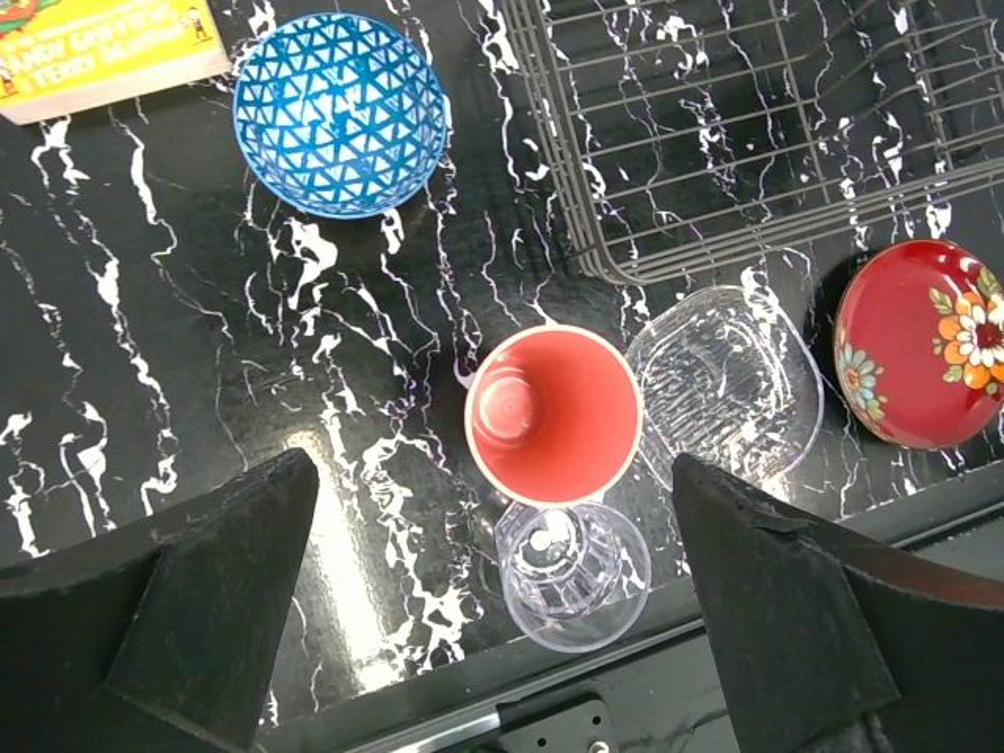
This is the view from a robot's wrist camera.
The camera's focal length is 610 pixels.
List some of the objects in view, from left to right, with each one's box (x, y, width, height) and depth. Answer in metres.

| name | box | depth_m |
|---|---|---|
| yellow book | [0, 0, 231, 124] | 0.351 |
| blue patterned bowl | [234, 13, 213, 205] | 0.390 |
| orange mug | [464, 325, 179, 182] | 0.408 |
| clear drinking glass | [496, 504, 155, 149] | 0.420 |
| metal wire dish rack | [502, 0, 502, 284] | 0.441 |
| clear plastic container | [628, 286, 196, 202] | 0.445 |
| red floral bowl | [835, 240, 169, 210] | 0.466 |

